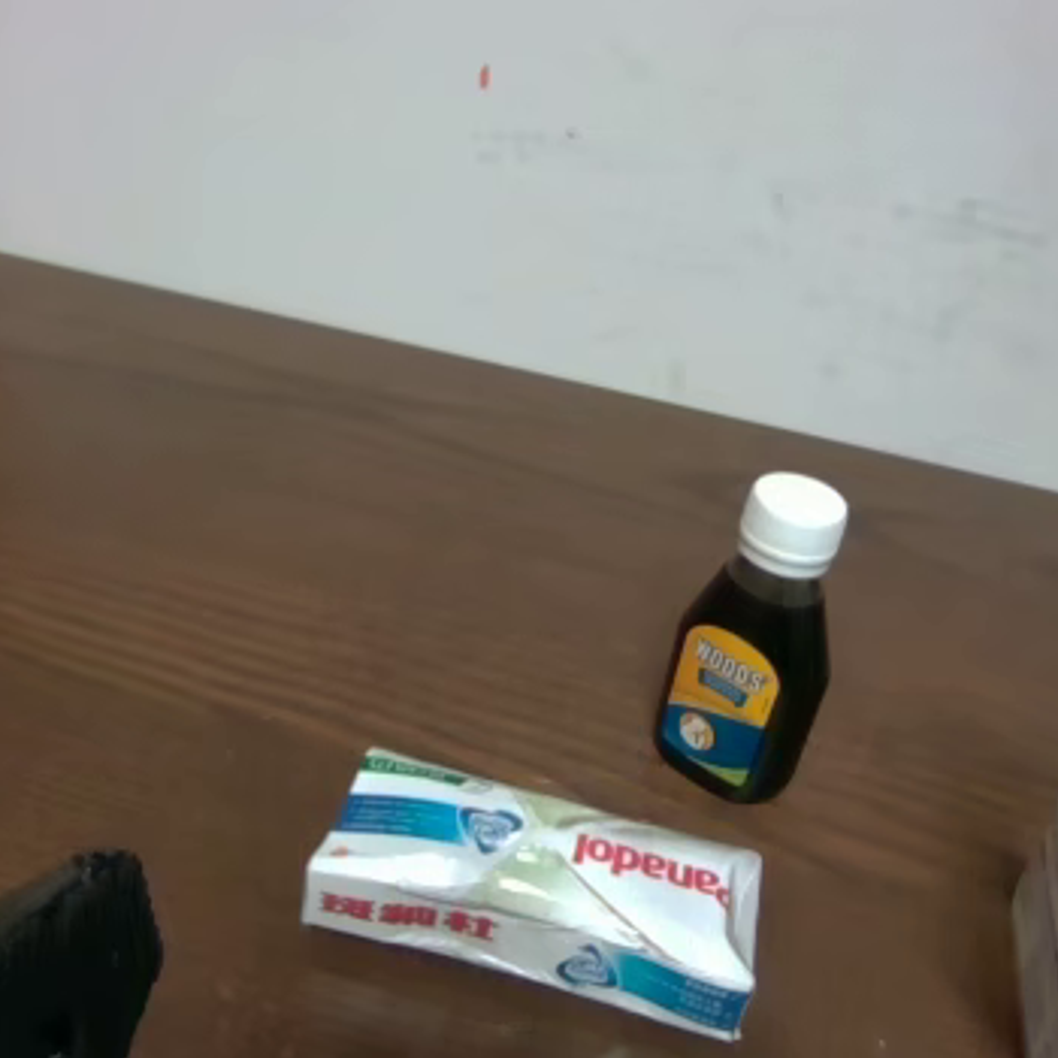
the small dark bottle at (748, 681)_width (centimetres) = 4.6
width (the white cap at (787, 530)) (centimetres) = 3.0
